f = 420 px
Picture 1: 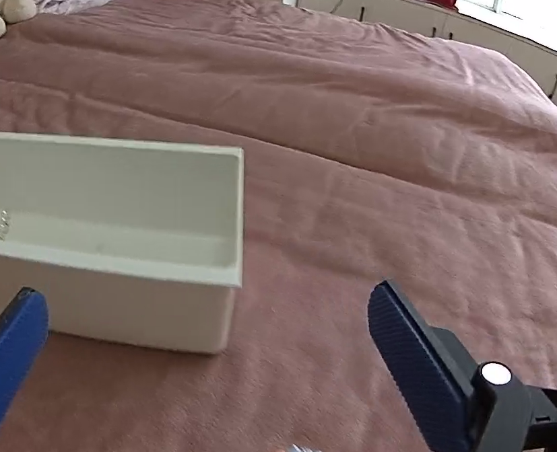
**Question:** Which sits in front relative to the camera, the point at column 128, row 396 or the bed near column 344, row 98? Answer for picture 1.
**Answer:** the point at column 128, row 396

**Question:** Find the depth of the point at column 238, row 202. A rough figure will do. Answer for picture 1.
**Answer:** approximately 325 mm

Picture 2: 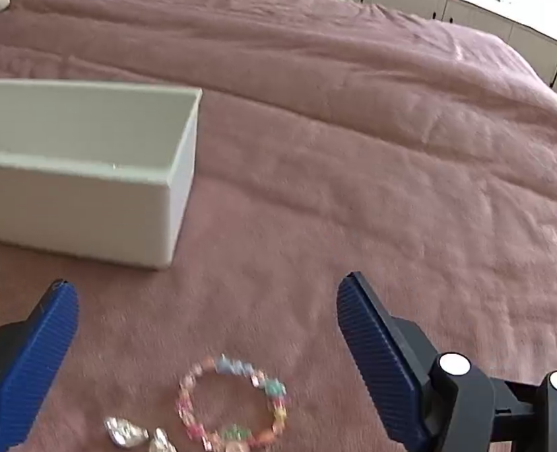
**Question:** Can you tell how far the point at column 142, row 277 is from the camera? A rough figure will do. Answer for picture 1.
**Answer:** approximately 246 mm

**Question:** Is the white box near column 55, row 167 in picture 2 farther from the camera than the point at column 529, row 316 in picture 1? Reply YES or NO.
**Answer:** NO

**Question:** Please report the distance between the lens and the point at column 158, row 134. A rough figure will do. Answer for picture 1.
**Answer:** approximately 559 mm

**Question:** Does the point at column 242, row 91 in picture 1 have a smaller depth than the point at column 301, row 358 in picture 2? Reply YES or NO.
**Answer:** NO

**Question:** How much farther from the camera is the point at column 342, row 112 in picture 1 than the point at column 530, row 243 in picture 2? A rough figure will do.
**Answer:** 200 mm

